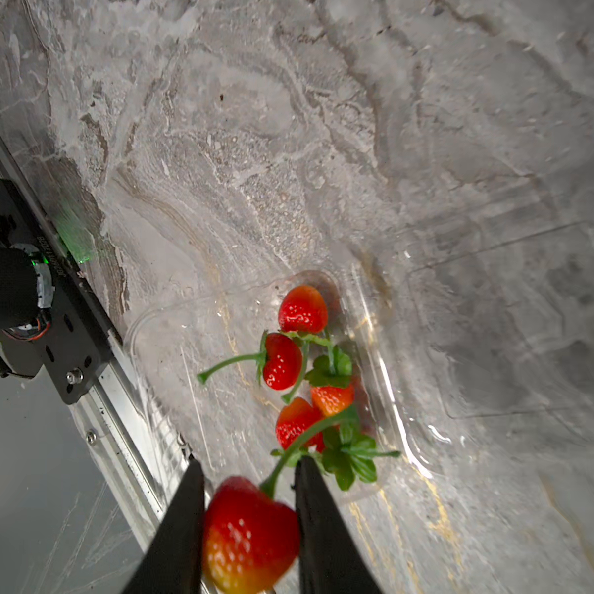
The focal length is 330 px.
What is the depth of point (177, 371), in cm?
23.1
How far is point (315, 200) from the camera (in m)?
0.175
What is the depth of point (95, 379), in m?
0.271
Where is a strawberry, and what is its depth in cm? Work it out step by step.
Position in the image: (249, 535)
Edge pixels: (204, 515), (287, 572)
Size in the image = √((287 - 204)² + (572 - 515)²) = 101 px
Physical size ≈ 2.2 cm
Distance from the camera = focal length × physical size / size in the image = 330 × 2.2 / 101 = 7.2 cm
